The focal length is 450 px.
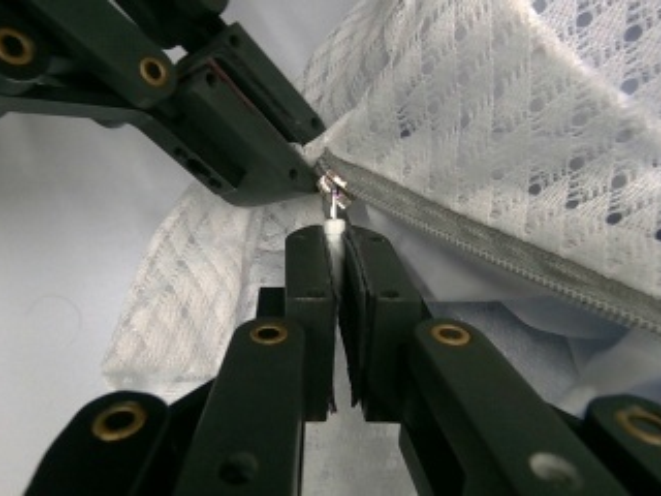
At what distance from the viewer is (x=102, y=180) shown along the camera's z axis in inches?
5.73

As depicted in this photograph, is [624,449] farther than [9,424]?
No

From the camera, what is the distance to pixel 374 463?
11.8cm

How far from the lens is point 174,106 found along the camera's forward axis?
0.088 metres

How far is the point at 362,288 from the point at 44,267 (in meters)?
0.116

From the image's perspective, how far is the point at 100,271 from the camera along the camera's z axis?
0.447ft

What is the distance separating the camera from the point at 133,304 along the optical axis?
0.128m

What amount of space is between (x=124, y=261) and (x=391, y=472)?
9.9 cm

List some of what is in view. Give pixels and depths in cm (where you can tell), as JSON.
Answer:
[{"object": "closed zipper", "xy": [527, 273]}, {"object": "metal slider", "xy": [331, 187], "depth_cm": 10.0}]

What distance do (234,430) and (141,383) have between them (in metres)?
0.082

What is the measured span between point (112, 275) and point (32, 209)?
0.039 meters

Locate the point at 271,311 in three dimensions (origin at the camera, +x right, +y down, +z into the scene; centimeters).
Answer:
(-1.0, 1.1, 7.6)

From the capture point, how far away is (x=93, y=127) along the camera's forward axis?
0.151 m

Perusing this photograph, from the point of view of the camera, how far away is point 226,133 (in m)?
0.093

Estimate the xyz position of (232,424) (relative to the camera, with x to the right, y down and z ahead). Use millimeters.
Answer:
(-11, 19, 49)

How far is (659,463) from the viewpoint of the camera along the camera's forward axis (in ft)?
0.165

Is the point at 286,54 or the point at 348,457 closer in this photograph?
the point at 348,457

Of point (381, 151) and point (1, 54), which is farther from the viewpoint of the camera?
point (381, 151)
